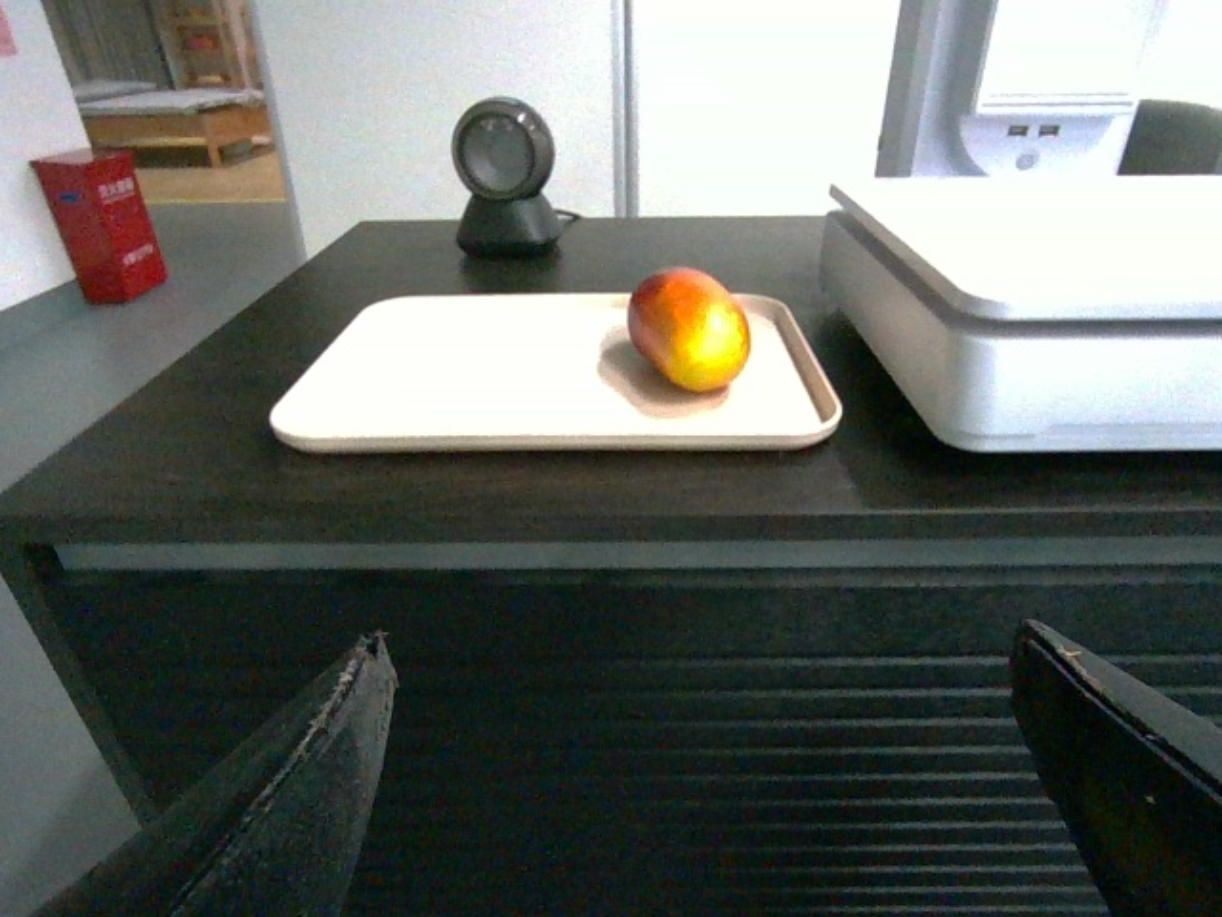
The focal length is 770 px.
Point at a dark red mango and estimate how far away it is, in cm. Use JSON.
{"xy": [690, 329], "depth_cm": 41.8}
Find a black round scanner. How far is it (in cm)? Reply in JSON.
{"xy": [505, 174], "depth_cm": 69.6}
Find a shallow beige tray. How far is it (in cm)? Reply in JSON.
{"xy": [440, 373], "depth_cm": 47.7}
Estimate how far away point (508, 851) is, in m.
0.43
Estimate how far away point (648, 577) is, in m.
0.36
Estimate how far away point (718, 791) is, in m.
0.41
